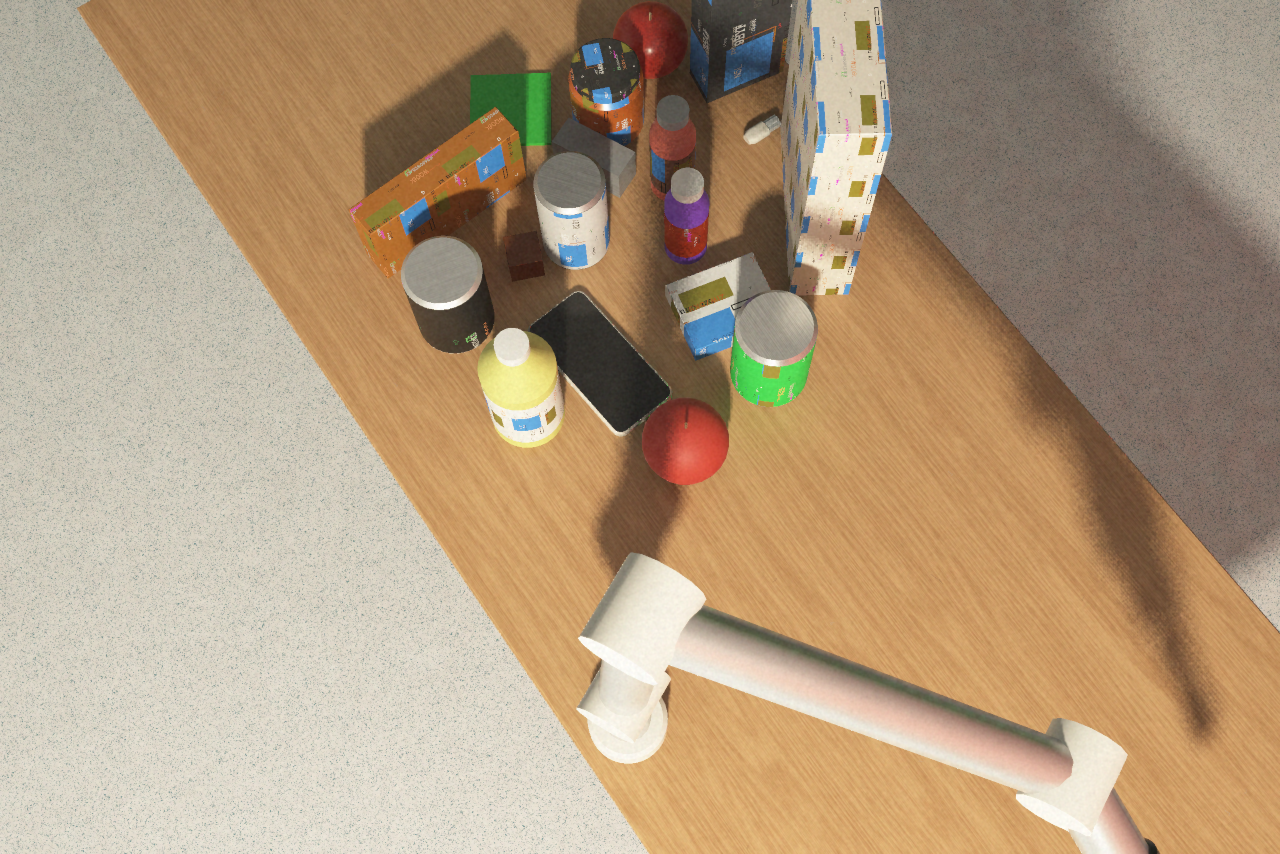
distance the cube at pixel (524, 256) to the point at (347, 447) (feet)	2.5
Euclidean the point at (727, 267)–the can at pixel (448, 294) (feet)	0.9
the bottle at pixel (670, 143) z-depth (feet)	4.6
